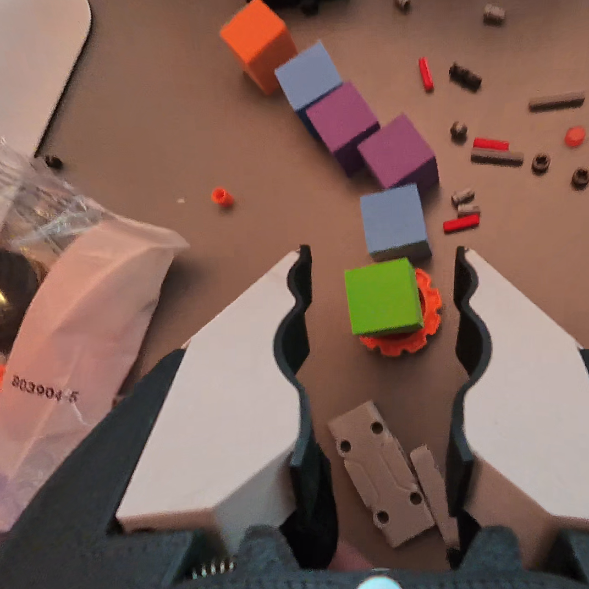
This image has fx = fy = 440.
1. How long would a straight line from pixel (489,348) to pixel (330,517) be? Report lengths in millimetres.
138 millimetres
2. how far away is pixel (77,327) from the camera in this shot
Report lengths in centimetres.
21.8 centimetres
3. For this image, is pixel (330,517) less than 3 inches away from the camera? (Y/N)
N
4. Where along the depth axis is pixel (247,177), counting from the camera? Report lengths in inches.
9.5 inches
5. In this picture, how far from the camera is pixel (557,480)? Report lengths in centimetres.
5.9 centimetres
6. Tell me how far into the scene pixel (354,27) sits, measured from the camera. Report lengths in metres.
0.231 metres
